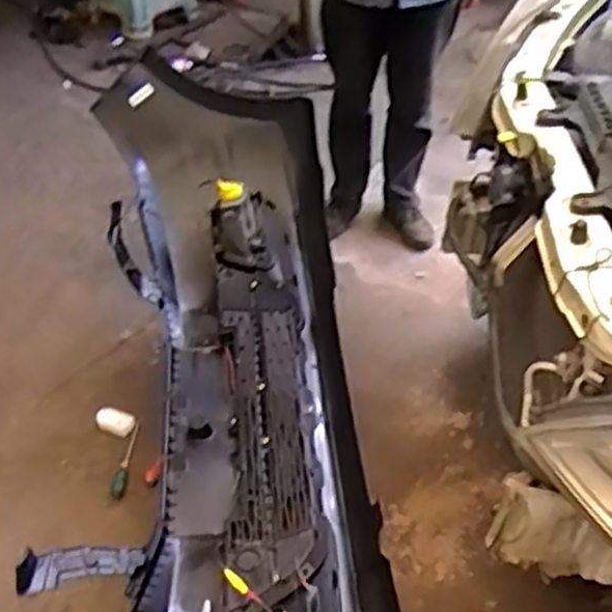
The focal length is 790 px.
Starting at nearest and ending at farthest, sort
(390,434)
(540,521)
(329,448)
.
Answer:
(540,521) → (329,448) → (390,434)

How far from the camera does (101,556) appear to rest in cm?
130.3

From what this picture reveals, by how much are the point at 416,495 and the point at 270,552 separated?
0.66m

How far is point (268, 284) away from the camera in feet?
6.64

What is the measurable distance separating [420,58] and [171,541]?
1.65m

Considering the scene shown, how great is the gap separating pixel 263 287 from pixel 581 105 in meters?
0.90

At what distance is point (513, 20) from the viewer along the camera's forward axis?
1.76 m

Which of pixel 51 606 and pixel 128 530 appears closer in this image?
pixel 51 606

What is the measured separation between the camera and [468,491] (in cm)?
194.7

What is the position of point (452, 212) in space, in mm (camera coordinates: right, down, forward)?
(328, -207, 1864)

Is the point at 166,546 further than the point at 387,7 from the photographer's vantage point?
No

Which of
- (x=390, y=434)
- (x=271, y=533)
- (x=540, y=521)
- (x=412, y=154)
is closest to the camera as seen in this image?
(x=540, y=521)

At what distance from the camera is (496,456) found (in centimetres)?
201.4

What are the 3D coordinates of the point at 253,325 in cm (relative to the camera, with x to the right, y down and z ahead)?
(-13.0, 4.9, 193.5)

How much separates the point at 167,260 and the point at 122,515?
26.61 inches

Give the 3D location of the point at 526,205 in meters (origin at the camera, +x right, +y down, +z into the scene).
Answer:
(0.367, -0.163, 1.396)

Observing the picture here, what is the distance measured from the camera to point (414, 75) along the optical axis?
8.360ft

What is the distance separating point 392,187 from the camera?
9.634 feet

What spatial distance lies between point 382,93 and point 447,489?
1.34 meters

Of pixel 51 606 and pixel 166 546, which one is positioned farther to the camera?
pixel 51 606

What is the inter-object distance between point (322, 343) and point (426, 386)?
52.7 cm

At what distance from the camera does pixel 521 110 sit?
1.47 meters

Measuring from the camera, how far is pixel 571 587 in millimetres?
1684
